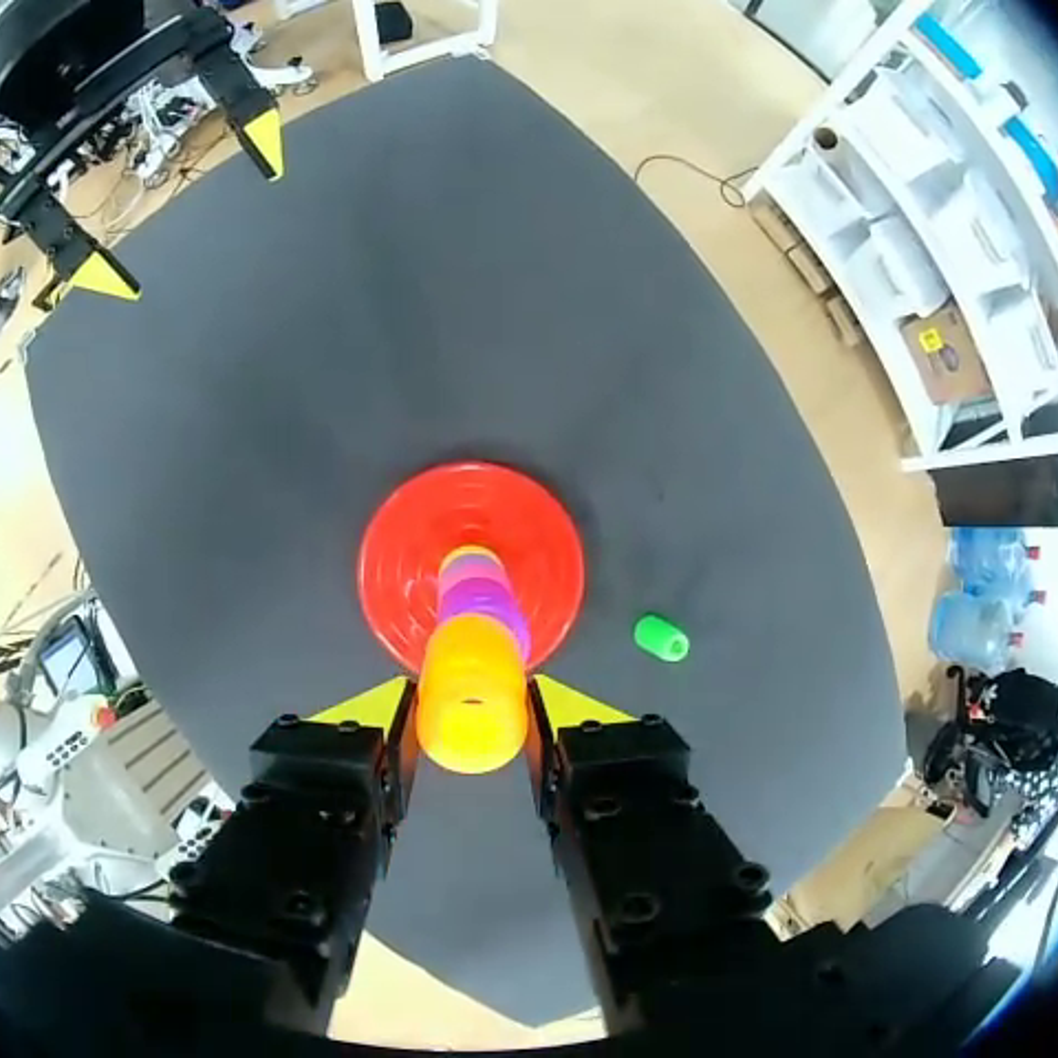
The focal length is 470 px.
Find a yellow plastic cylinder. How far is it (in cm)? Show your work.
Location: (472, 693)
Edge pixels: (419, 693), (525, 693)
Size in pixels = 525 - 419 = 106 px
Real size ≈ 2.6 cm
Distance = focal length * real size / size in pixels = 470 * 2.6 / 106 = 11.5 cm
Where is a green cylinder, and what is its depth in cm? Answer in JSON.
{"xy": [657, 638], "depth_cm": 33.4}
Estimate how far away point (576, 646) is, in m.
0.366
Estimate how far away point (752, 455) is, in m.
0.378
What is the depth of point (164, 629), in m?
0.343
